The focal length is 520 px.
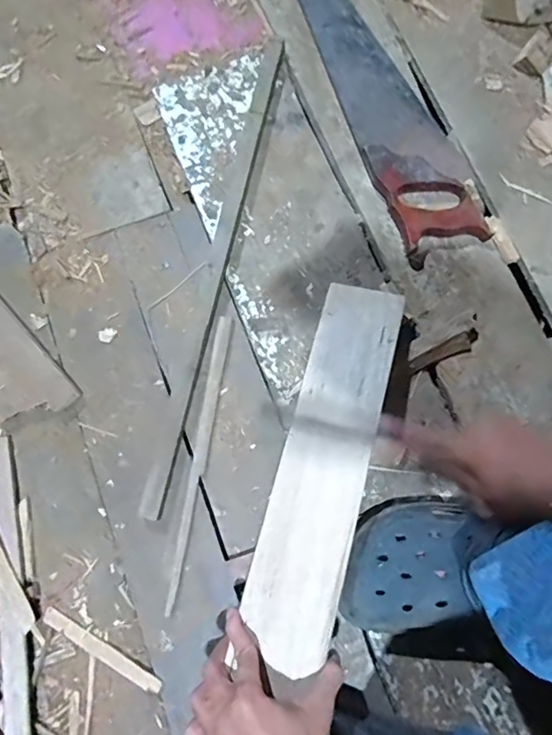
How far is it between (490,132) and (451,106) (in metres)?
0.061

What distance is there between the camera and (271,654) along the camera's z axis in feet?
1.473

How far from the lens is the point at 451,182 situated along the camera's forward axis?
61.4cm

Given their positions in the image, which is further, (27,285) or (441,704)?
(27,285)

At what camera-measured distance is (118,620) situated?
1.746ft

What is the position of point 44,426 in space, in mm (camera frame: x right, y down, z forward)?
(-257, 65, 575)

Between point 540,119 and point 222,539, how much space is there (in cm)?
63.5

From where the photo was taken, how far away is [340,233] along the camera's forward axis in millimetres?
626

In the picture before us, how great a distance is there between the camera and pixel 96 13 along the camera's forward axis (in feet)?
2.359

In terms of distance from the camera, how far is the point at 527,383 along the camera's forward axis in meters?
0.578

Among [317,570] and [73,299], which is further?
[73,299]

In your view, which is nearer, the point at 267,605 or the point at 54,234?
the point at 267,605

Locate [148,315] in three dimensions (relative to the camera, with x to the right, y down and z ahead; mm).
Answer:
(-151, -61, 611)

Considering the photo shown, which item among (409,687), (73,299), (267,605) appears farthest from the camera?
(73,299)

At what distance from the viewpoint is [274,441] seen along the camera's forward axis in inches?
22.48

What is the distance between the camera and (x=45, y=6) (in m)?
0.727

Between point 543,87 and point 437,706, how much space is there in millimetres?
735

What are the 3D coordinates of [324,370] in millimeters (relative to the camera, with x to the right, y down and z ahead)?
(51, 3, 538)

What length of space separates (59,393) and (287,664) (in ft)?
1.199

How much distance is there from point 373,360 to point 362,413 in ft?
0.194

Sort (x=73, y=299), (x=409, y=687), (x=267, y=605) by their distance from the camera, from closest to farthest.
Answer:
(x=267, y=605)
(x=409, y=687)
(x=73, y=299)

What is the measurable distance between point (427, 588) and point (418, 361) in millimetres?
234

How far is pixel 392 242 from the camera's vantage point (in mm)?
620
